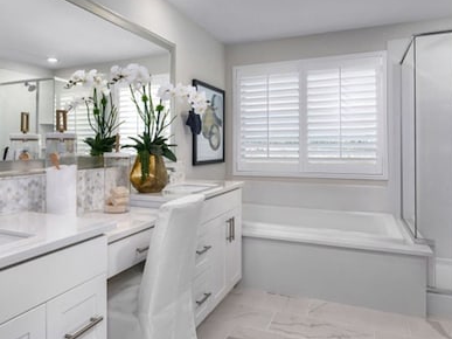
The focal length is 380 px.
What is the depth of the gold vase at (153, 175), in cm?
229.3
